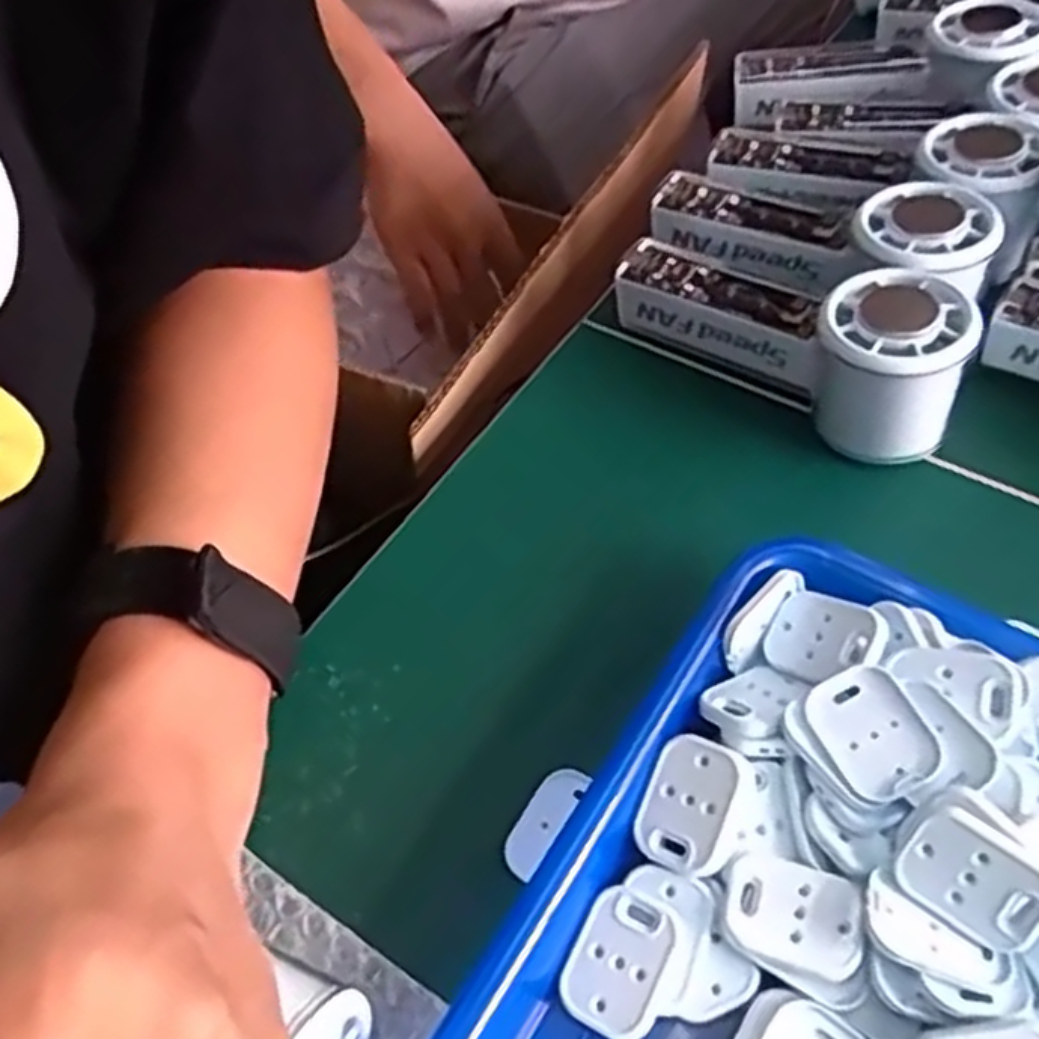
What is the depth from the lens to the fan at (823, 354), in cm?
42.8
